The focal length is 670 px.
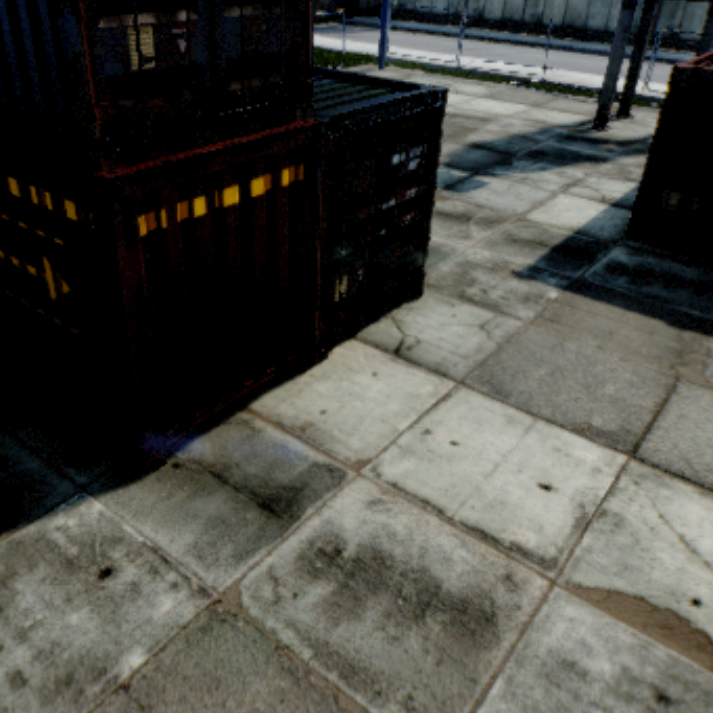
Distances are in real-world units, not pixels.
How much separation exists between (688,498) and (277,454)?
412cm

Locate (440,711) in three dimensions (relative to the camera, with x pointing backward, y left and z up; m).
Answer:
(-4.82, -0.57, -2.50)

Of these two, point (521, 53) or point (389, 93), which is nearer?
point (389, 93)

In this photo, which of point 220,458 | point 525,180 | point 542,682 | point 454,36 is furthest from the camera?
point 454,36

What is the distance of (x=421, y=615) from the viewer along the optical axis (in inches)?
215

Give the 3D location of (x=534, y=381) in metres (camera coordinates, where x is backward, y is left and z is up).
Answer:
(-8.42, -2.17, -0.30)

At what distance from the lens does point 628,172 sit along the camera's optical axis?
53.3 feet

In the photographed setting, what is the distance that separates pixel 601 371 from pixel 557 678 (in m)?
4.53

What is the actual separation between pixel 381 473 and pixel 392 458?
259 millimetres

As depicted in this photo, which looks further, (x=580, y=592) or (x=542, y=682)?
(x=580, y=592)

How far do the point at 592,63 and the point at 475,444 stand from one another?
30.3m

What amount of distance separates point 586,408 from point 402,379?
2.17 metres

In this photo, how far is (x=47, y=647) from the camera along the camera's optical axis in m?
4.99

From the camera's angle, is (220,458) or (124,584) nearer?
(124,584)

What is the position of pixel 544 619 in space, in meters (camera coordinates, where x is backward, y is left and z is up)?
(-5.52, -1.49, -2.11)

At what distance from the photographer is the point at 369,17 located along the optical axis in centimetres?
4384

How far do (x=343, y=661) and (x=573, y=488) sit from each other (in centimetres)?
303

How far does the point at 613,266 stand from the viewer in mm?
11516

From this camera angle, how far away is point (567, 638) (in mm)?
5394

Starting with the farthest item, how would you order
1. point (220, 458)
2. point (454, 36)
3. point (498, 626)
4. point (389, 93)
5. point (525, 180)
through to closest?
point (454, 36), point (525, 180), point (389, 93), point (220, 458), point (498, 626)

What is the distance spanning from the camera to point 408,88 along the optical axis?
8806 mm

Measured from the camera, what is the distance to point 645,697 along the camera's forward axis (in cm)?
504

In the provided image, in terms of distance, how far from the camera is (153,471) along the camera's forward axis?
21.7ft
